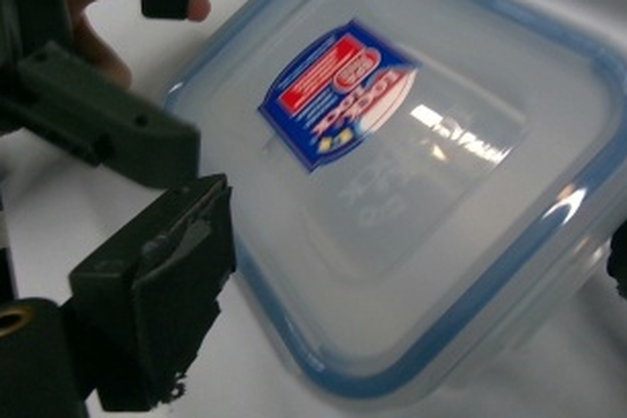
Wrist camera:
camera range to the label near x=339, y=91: 11.0 cm
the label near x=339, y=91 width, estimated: 3.5 cm
